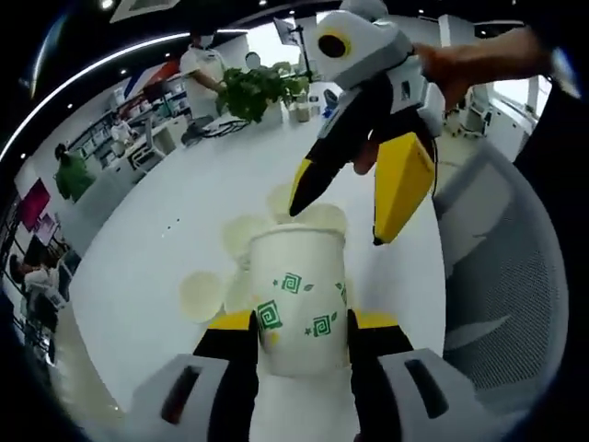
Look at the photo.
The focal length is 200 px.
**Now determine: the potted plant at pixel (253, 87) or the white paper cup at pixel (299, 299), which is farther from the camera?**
potted plant

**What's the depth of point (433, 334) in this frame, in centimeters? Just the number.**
19.0

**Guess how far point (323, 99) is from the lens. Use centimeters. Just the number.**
79.8

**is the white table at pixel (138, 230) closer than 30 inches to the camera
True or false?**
True

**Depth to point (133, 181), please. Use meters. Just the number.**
1.643

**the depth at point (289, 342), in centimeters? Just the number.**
8.7

